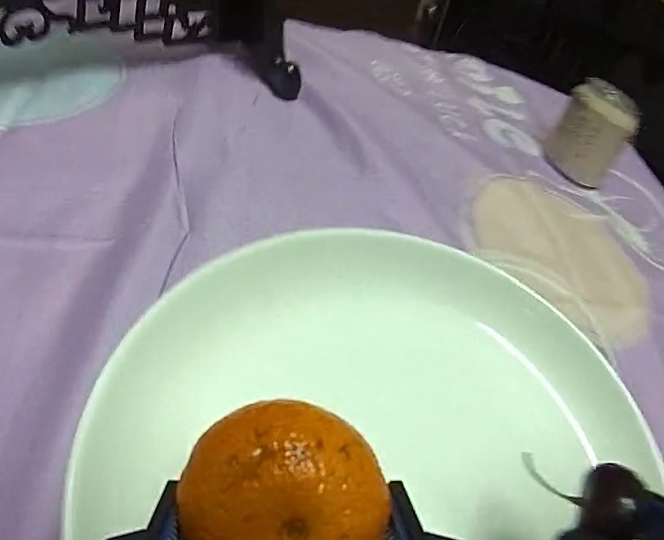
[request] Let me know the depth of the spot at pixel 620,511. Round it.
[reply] 5 inches.
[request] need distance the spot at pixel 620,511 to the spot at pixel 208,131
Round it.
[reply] 12 inches.
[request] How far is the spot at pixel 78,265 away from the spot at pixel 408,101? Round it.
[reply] 13 inches.
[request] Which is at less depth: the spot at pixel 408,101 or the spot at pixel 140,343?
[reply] The spot at pixel 140,343.
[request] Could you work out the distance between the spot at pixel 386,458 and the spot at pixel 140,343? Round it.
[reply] 4 inches.
